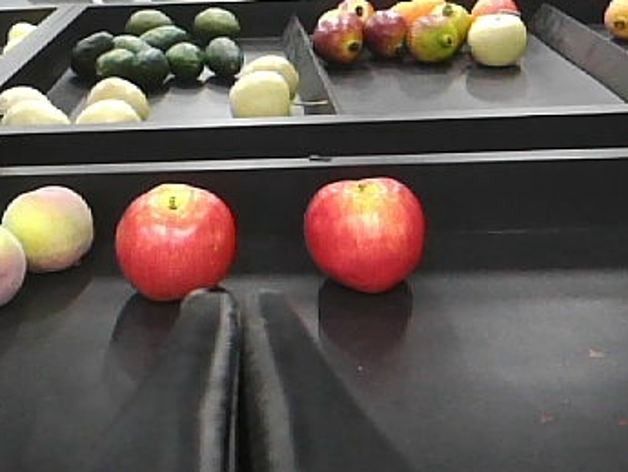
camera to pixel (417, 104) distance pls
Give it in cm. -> 119.5
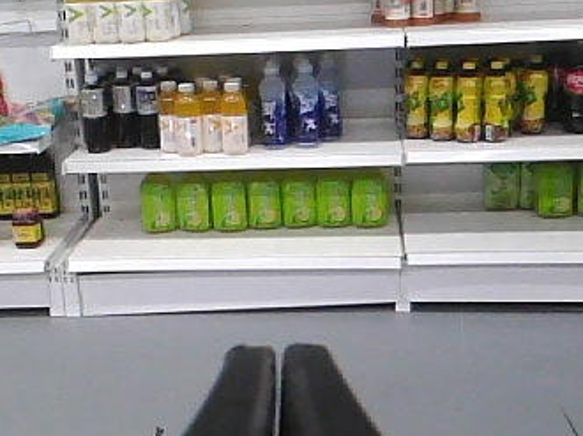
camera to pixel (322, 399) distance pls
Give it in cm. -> 10.0
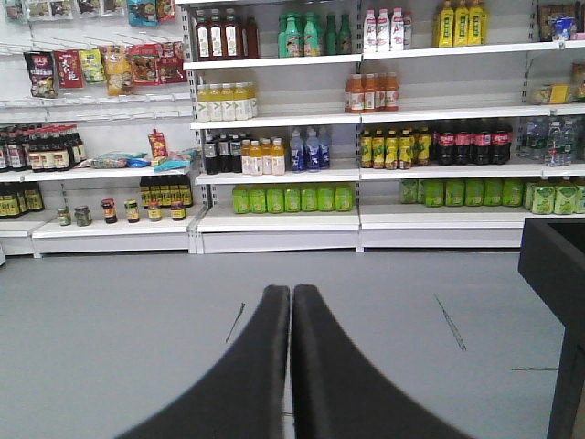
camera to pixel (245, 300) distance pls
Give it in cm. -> 200.6
